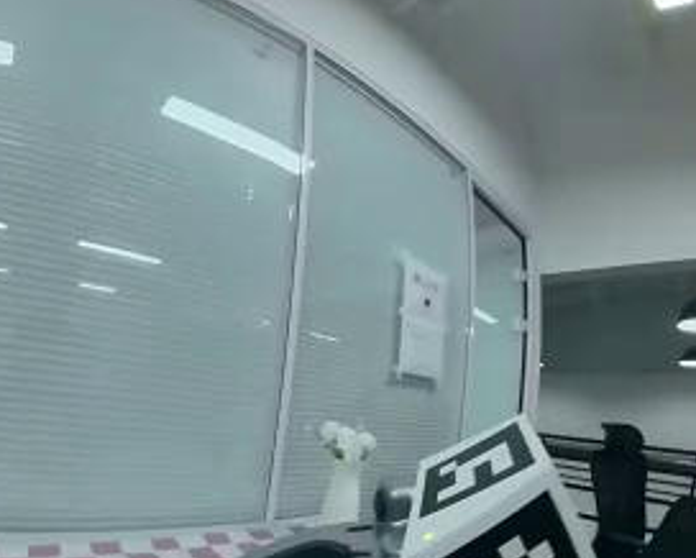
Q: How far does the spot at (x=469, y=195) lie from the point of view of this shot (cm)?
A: 207.1
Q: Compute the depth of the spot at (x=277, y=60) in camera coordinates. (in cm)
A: 128.0
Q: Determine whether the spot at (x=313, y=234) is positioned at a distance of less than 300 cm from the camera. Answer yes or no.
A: yes
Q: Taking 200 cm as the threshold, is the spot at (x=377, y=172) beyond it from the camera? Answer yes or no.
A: no
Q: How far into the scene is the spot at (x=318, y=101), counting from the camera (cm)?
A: 137.8
